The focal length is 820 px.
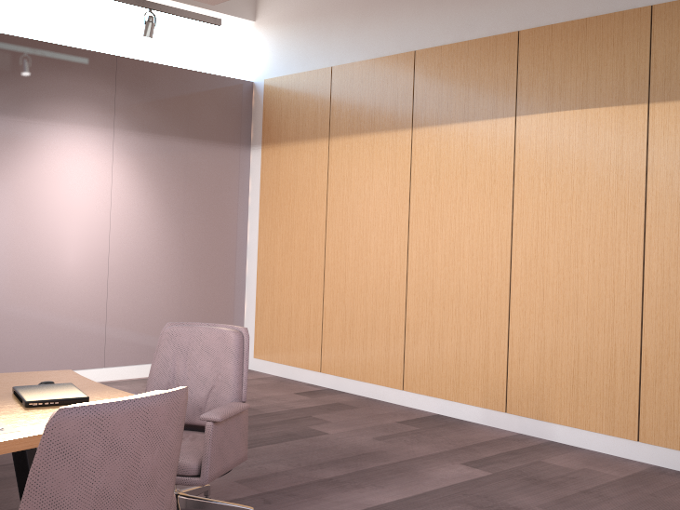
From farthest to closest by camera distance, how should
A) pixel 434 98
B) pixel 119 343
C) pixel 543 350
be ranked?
pixel 119 343, pixel 434 98, pixel 543 350

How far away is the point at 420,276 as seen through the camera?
6.93 metres

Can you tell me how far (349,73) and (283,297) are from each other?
2312mm

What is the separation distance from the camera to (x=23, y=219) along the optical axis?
285 inches

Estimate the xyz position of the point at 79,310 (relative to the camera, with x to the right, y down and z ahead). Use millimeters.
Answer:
(-2362, 499, 7619)

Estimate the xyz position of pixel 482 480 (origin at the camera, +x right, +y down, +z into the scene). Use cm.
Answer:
(85, 134, 492)

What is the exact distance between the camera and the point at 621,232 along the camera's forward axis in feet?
18.2

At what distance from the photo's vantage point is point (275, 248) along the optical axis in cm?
843

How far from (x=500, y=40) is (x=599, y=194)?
152 cm

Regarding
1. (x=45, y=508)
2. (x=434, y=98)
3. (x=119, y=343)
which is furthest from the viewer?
(x=119, y=343)

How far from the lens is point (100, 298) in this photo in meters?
7.74

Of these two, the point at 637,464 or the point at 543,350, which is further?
the point at 543,350

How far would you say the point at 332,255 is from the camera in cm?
777

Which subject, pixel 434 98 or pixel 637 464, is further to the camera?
pixel 434 98

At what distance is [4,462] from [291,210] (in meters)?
3.90

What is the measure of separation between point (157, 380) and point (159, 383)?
0.07 feet

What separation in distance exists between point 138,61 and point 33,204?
169cm

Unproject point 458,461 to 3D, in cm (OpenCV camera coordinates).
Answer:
(76, 133, 534)

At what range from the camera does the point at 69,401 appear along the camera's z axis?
3.14m

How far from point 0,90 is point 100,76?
92cm

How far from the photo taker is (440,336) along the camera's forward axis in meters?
6.75

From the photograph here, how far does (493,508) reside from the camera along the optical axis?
4.41 metres

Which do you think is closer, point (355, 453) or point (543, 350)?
point (355, 453)
